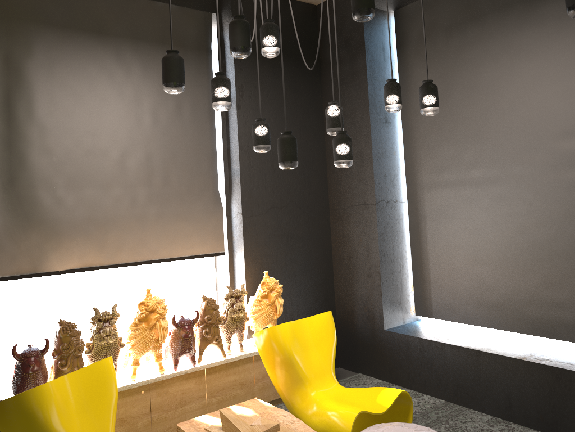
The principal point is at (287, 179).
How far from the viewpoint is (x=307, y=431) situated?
3.14m

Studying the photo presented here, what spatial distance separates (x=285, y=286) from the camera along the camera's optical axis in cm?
495

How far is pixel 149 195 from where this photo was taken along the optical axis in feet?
14.5

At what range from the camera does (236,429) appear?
308 cm

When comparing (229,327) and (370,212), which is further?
(370,212)

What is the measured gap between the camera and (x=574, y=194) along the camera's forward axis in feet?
12.4

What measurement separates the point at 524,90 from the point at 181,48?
3071 millimetres

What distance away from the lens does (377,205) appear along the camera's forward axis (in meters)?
4.85

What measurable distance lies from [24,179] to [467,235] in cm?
376

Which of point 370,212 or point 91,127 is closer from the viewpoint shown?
point 91,127

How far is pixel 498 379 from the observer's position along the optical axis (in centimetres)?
384

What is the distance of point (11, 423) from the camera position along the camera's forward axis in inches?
98.8

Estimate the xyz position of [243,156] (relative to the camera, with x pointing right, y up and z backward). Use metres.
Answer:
(-0.42, 0.23, -4.78)

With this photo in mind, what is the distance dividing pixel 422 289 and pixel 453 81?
204 centimetres

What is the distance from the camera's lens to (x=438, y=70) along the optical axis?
15.6 ft

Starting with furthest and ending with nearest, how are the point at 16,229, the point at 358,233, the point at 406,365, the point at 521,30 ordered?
the point at 358,233
the point at 406,365
the point at 521,30
the point at 16,229

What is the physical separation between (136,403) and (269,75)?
317 cm

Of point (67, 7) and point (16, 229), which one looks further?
point (67, 7)

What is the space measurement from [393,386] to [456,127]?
2.47 metres

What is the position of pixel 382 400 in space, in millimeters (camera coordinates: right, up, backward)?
(644, -1491, -3358)

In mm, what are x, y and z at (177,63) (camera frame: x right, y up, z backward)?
(-598, 628, -2692)

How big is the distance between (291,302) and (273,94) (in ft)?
6.89

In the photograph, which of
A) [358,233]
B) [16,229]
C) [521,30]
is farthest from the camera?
[358,233]
